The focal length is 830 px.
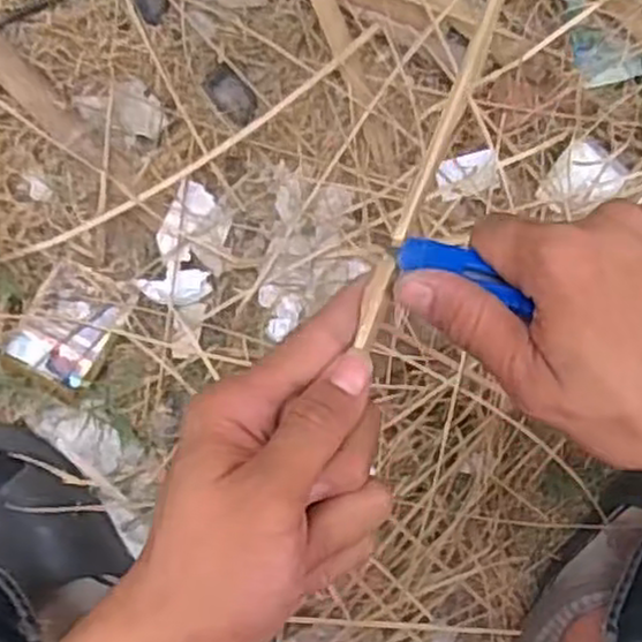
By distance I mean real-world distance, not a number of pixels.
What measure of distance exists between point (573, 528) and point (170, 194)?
442mm

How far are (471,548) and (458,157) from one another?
0.328 meters

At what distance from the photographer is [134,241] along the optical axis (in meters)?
0.746

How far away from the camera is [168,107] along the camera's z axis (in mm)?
716

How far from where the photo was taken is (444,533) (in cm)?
68.1

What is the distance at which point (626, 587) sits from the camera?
561 mm

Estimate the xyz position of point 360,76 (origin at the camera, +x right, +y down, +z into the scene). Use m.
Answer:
(0.037, -0.193, 0.696)

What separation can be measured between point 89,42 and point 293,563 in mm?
562

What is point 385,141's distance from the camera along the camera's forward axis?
27.74 inches

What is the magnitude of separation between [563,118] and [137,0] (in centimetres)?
35.2

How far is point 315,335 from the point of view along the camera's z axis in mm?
312

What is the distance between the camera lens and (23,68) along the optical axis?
2.345 feet

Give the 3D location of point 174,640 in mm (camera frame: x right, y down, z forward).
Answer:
(-47, 107, 278)

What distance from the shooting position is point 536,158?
0.686 meters

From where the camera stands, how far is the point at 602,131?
679mm

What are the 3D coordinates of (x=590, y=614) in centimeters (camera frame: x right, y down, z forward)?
(20.2, 22.0, 58.1)

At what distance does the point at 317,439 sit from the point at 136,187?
45.8 centimetres
